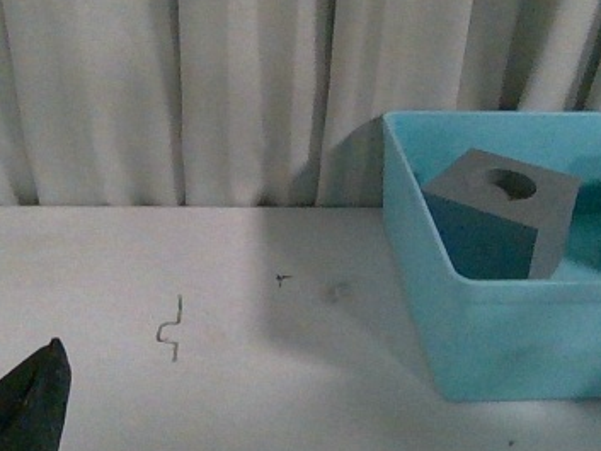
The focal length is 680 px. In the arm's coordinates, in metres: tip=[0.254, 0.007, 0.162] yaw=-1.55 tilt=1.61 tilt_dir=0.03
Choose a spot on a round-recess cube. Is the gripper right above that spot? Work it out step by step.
Round-recess cube: at (501, 211)
Going straight down, the gripper lands: below the picture
Gap right in the picture ≈ 0.156 m
Gap up in the picture ≈ 0.335 m
Picture right, in the arm's axes = (cos(yaw), sin(yaw)) = (cos(-1.55), sin(-1.55)) = (0.021, -1.000)
Picture up, in the arm's axes = (-sin(yaw), cos(yaw)) = (1.000, 0.021)
Move = gap right · picture right + gap up · picture up = 0.156 · (0.021, -1.000) + 0.335 · (1.000, 0.021) = (0.338, -0.149) m
New position = tip + move = (0.254, 0.007) + (0.338, -0.149) = (0.592, -0.142) m
Length of the move = √(0.338² + (-0.149)²) = 0.369 m
Lined up (within 0.02 m)? 0.369 ≥ 0.02, so no
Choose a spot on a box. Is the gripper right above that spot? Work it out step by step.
Box: at (579, 329)
Going straight down, the gripper lands: below the picture
Gap right in the picture ≈ 0.178 m
Gap up in the picture ≈ 0.236 m
Picture right, in the arm's axes = (cos(yaw), sin(yaw)) = (cos(-1.55), sin(-1.55)) = (0.021, -1.000)
Picture up, in the arm's axes = (-sin(yaw), cos(yaw)) = (1.000, 0.021)
Move = gap right · picture right + gap up · picture up = 0.178 · (0.021, -1.000) + 0.236 · (1.000, 0.021) = (0.240, -0.173) m
New position = tip + move = (0.254, 0.007) + (0.240, -0.173) = (0.494, -0.166) m
Length of the move = √(0.240² + (-0.173)²) = 0.296 m
Lined up (within 0.02 m)? 0.296 ≥ 0.02, so no
